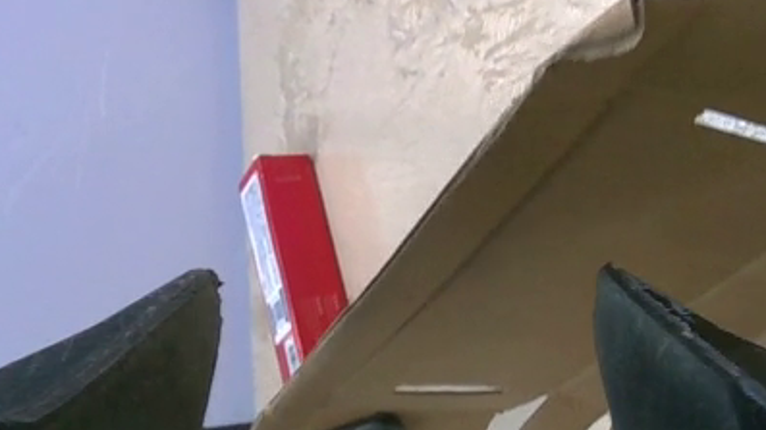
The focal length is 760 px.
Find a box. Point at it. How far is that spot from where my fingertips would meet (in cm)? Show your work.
Where the fingertips would meet: pixel (403, 286), depth ≈ 14.9 cm
Box: pixel (282, 201), depth ≈ 53.2 cm
Forward = object depth - fingertip depth = 53.2 - 14.9 = 38.3 cm
Right of the fingertips ≈ -8.8 cm
Down from the fingertips ≈ -1.3 cm
Total distance = √(forward² + right² + down²) = √(38.3² + (-8.8)² + (-1.3)²) = 39.3 cm
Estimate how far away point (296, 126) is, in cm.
59.0
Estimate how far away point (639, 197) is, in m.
0.155
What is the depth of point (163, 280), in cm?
71.0
